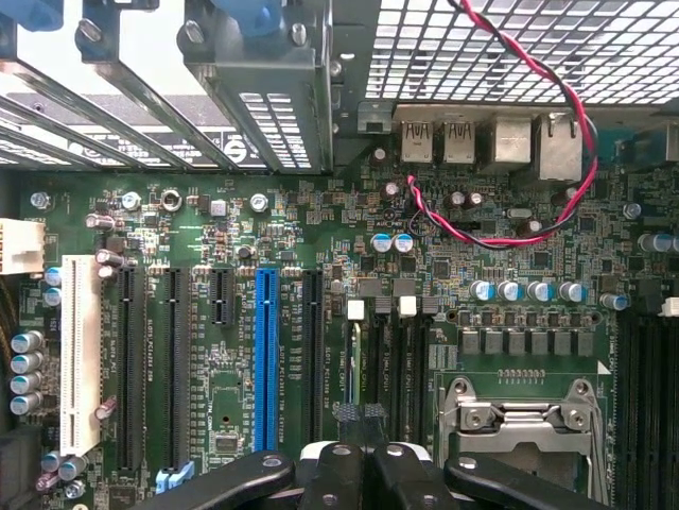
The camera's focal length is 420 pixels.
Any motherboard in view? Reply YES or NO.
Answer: YES
